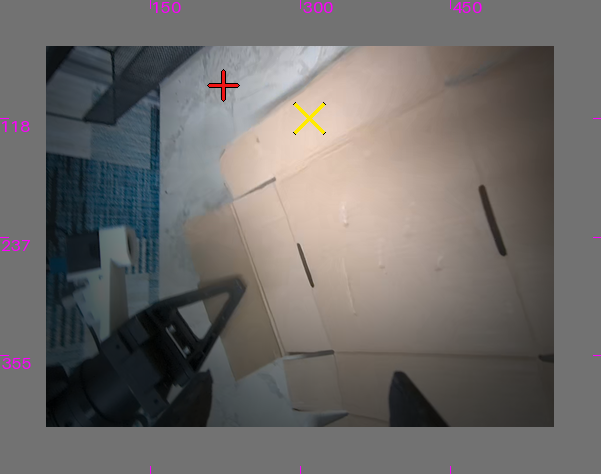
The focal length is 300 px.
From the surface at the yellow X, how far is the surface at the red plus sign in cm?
22.9
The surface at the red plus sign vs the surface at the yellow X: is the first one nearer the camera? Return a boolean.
False
